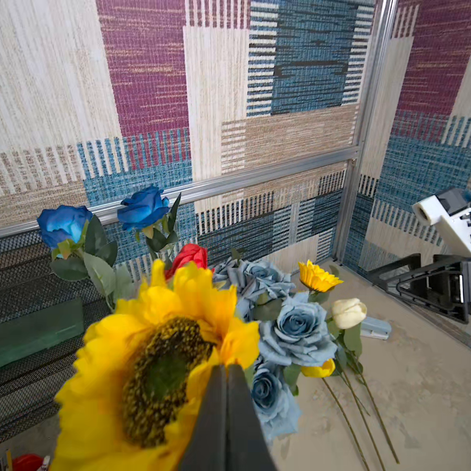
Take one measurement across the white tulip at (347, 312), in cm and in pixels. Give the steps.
Actual size ≈ 4.7 cm
Edges: (332, 316), (366, 309)
Size in the image = √((366 - 332)² + (316 - 309)²) = 35 px
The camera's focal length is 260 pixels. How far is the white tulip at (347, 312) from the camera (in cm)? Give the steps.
Depth = focal length × actual size / size in the image = 260 × 4.7 / 35 = 34.9 cm
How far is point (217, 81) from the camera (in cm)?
52.8
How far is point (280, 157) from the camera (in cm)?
70.6
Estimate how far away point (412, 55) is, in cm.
65.8
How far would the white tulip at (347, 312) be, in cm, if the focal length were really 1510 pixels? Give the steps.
Depth = focal length × actual size / size in the image = 1510 × 4.7 / 35 = 202.8 cm
